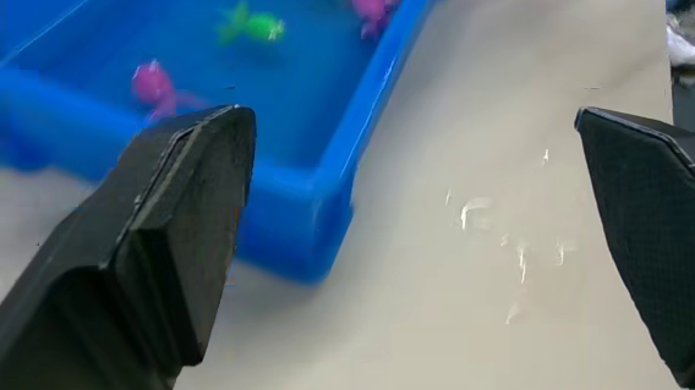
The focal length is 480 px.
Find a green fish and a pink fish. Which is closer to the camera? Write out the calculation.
Green fish: pixel (260, 26), depth ≈ 24.7 cm
Pink fish: pixel (373, 4), depth ≈ 27.6 cm
Comparison: 24.7 < 27.6
Answer: green fish
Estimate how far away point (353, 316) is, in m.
0.188
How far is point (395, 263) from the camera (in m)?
0.204
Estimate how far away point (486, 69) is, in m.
0.284
